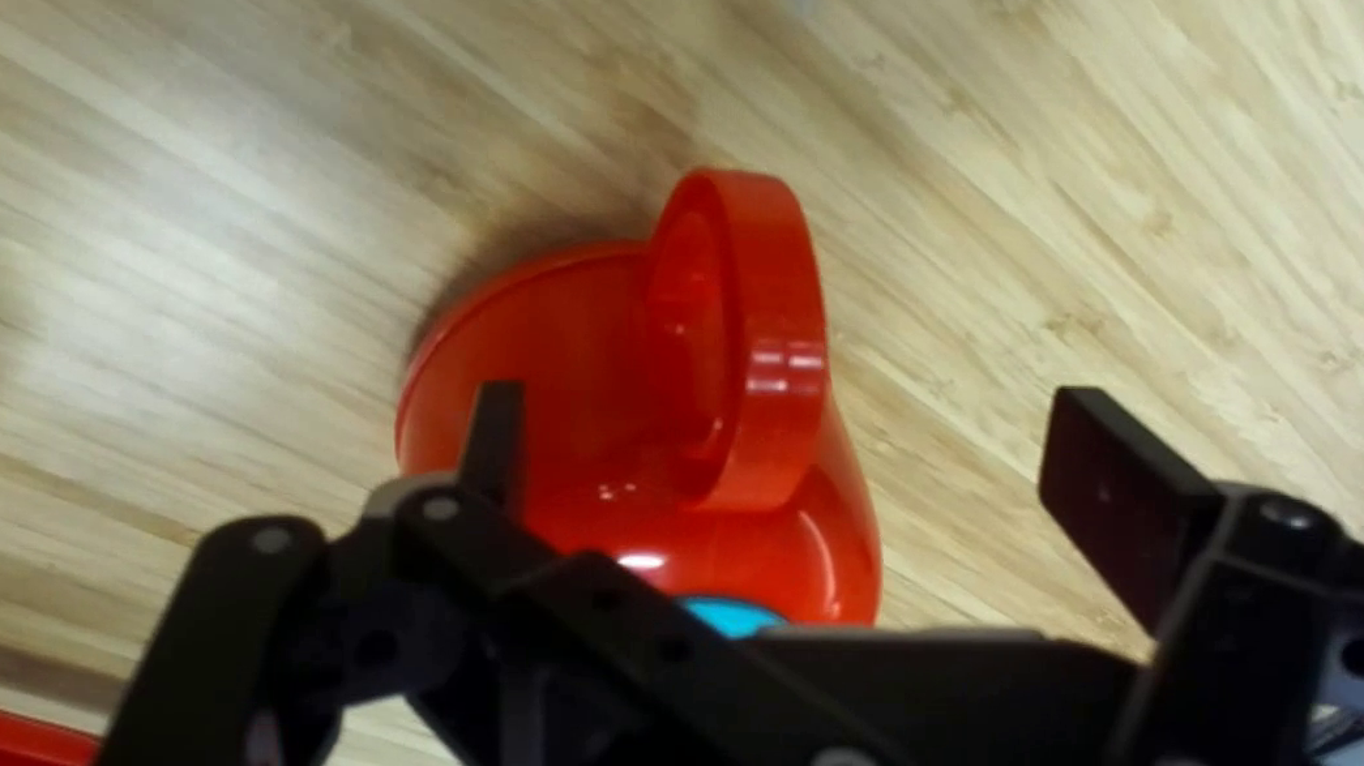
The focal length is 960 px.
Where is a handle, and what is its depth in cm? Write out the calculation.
Position in the image: (736, 317)
Opposite edges: (724, 171), (749, 509)
Span in the image = √((749 − 724)² + (509 − 171)²) = 339 px
Actual span ≈ 5.7 cm
Depth = focal length × actual span ÷ span in the image = 960 × 5.7 ÷ 339 = 16.1 cm
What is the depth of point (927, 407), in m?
0.272
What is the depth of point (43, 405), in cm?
23.0
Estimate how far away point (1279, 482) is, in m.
0.315
